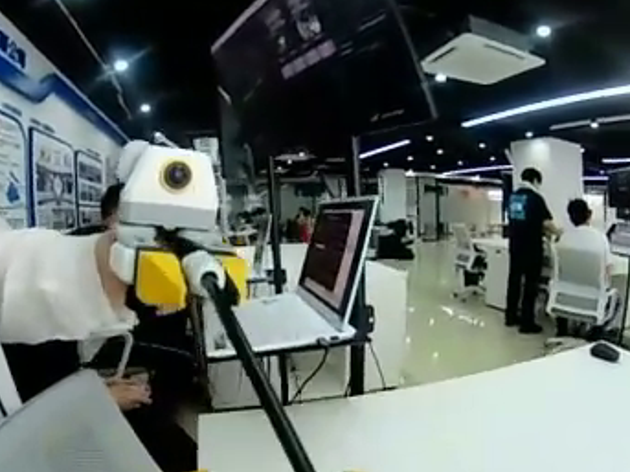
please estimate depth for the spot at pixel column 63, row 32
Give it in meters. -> about 2.270 meters
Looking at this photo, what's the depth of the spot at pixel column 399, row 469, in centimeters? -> about 48.2 centimeters
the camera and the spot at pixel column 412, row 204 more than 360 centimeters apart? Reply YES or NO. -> YES
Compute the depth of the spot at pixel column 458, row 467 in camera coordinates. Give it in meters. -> about 0.473 meters
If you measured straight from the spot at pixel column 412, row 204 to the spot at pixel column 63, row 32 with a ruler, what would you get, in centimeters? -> about 476.7 centimeters
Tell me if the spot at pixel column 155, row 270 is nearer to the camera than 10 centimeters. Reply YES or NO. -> NO
